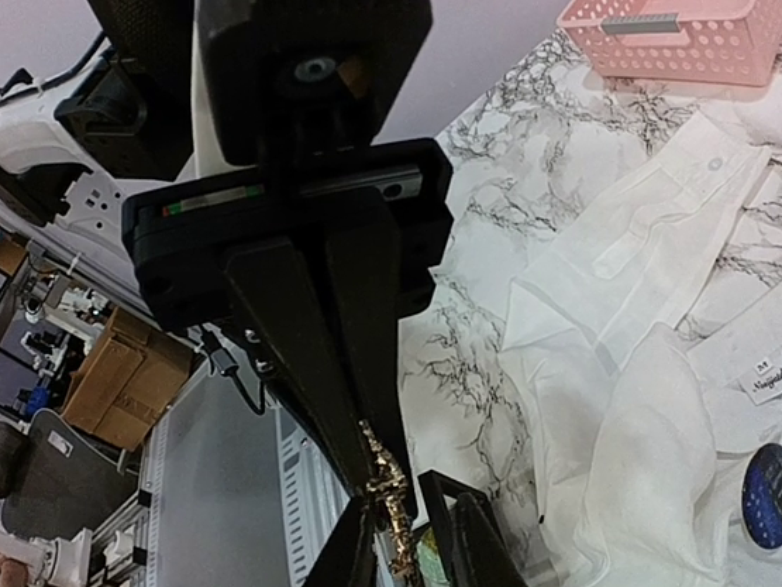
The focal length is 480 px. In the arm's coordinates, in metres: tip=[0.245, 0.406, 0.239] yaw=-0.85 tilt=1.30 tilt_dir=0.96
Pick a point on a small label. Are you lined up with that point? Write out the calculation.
Small label: at (774, 374)
Going straight down, the gripper lands at: (624, 558)
Offset right in the picture ~ 0.098 m
Offset up in the picture ~ 0.076 m
Picture right, in the arm's axes = (cos(yaw), sin(yaw)) = (cos(-0.85), sin(-0.85)) = (0.660, -0.751)
Picture up, in the arm's axes = (-sin(yaw), cos(yaw)) = (0.751, 0.660)
Move = offset right * picture right + offset up * picture up = 0.098 * (0.660, -0.751) + 0.076 * (0.751, 0.660) = (0.122, -0.023) m
New position = tip + move = (0.245, 0.406) + (0.122, -0.023) = (0.367, 0.383) m
Length of the move = sqrt(0.122**2 + (-0.023)**2) = 0.124 m
Lined up (within 0.02 m)? 0.124 >= 0.02, so no
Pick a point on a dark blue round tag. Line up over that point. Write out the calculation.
Dark blue round tag: at (771, 497)
Going straight down, the gripper lands at: (624, 558)
Offset right in the picture ~ 0.070 m
Offset up in the picture ~ 0.001 m
Picture right, in the arm's axes = (cos(yaw), sin(yaw)) = (cos(-0.85), sin(-0.85)) = (0.660, -0.751)
Picture up, in the arm's axes = (-sin(yaw), cos(yaw)) = (0.751, 0.660)
Move = offset right * picture right + offset up * picture up = 0.070 * (0.660, -0.751) + 0.001 * (0.751, 0.660) = (0.047, -0.052) m
New position = tip + move = (0.245, 0.406) + (0.047, -0.052) = (0.292, 0.354) m
Length of the move = sqrt(0.047**2 + (-0.052)**2) = 0.070 m
Lined up to begin with (within 0.02 m)? 0.070 >= 0.02, so no
